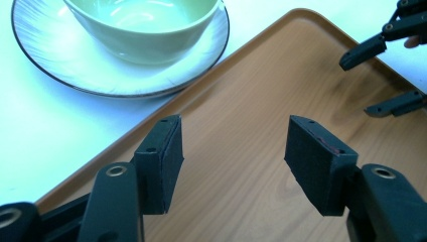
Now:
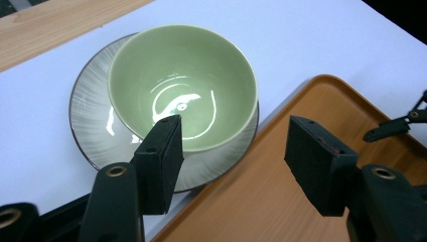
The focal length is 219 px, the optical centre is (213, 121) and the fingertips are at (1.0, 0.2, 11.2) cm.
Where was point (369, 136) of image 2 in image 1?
[345, 59]
